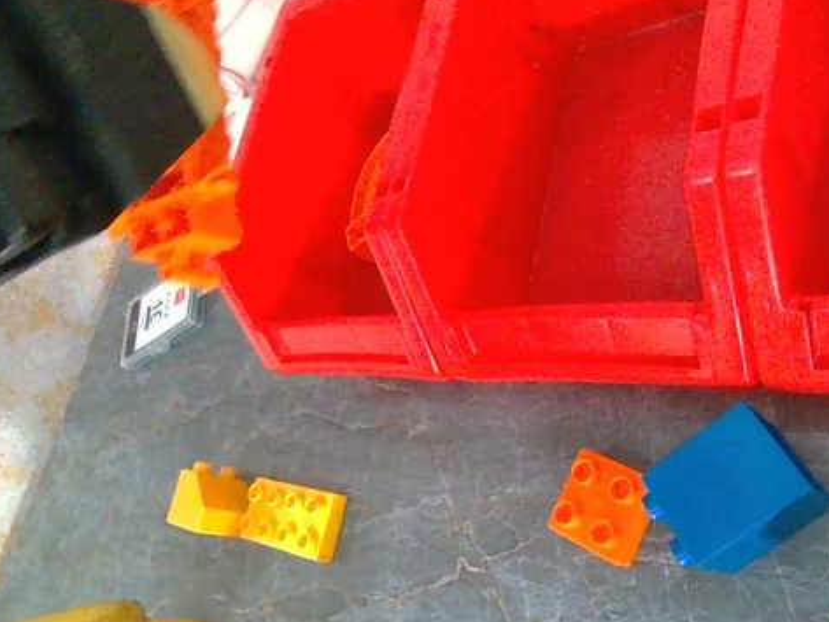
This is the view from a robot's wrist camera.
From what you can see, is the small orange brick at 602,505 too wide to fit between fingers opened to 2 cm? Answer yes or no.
Yes

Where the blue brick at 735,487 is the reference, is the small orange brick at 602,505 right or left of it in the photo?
Left

